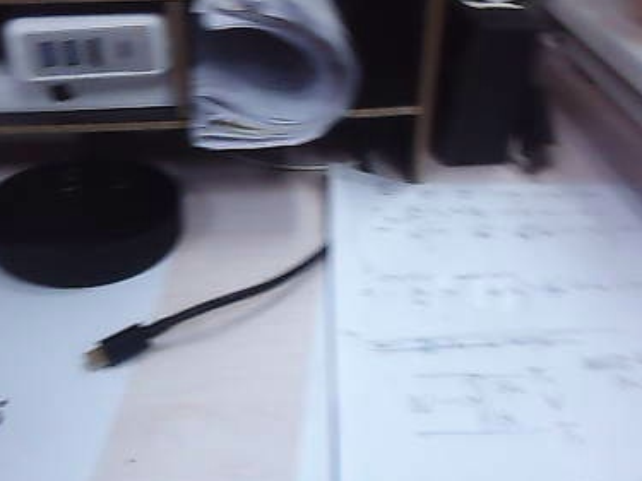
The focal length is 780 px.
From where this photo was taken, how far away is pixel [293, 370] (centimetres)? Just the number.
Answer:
31.0
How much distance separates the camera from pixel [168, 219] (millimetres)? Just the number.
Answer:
376
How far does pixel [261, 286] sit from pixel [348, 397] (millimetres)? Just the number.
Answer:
74
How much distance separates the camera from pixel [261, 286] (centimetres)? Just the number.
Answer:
34.5
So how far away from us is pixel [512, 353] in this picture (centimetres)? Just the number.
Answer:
32.3
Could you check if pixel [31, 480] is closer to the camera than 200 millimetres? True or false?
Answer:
false
